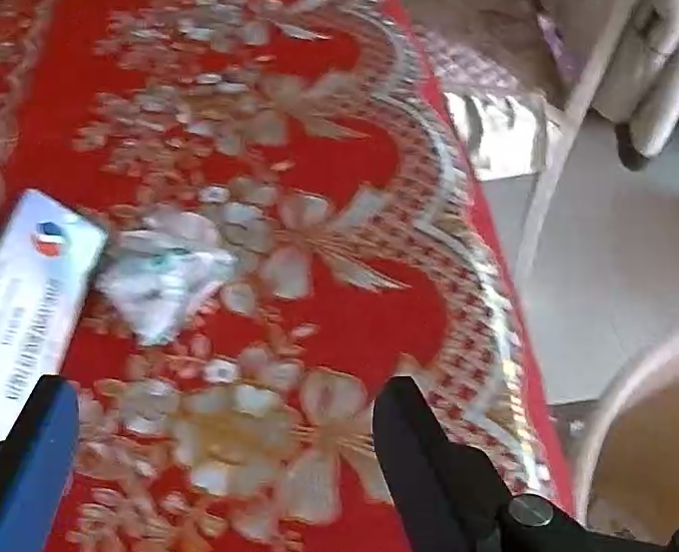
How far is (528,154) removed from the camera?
837 mm

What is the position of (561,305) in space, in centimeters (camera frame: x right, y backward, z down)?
(44.3, -116.9, 6.3)

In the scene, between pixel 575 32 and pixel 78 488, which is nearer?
pixel 78 488

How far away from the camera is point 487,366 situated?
0.868ft

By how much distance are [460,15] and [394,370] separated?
0.809 meters

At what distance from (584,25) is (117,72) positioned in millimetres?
649

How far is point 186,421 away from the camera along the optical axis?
24.5cm

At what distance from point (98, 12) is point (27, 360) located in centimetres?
31.7

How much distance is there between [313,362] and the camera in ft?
0.865

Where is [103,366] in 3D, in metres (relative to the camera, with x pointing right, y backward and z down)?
(-0.103, -0.257, 0.042)

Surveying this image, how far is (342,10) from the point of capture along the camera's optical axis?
0.424 metres

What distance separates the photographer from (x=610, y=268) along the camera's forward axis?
1.222 meters

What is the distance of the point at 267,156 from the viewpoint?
1.096ft

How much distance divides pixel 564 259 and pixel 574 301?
0.102 m

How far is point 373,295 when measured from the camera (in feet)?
0.932

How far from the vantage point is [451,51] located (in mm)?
852

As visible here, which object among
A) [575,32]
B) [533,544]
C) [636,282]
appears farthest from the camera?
[636,282]

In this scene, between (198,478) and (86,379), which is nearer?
(198,478)

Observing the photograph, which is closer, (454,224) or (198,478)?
(198,478)

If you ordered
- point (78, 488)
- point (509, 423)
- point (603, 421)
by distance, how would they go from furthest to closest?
point (603, 421), point (509, 423), point (78, 488)

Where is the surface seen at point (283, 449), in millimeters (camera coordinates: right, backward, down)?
(-21, -241, 70)

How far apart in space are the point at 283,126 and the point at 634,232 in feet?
3.815

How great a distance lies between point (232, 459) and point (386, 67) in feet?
0.863
